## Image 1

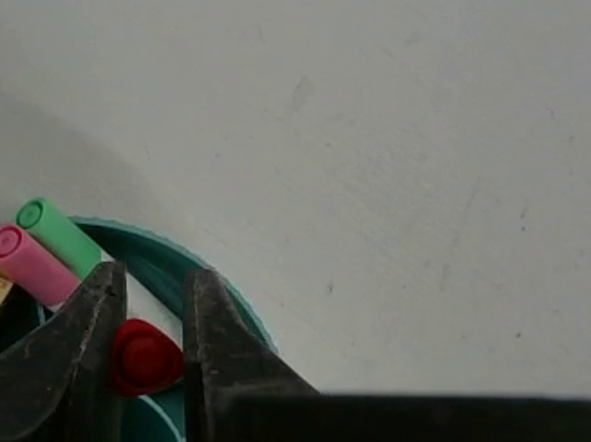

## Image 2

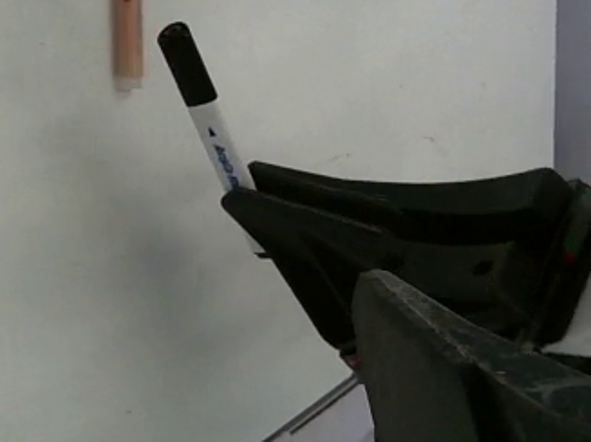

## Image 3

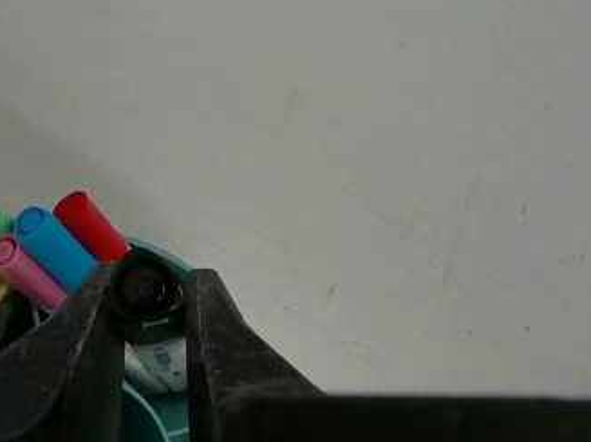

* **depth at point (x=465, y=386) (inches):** 15
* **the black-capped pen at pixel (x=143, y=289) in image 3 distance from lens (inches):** 5
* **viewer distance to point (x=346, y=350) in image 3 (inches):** 14
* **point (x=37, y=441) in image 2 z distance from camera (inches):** 12
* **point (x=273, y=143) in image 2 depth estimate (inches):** 16
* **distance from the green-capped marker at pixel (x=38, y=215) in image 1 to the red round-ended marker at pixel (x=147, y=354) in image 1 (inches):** 3
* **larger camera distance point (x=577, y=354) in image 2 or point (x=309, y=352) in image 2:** point (x=309, y=352) in image 2
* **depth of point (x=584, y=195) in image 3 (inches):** 16
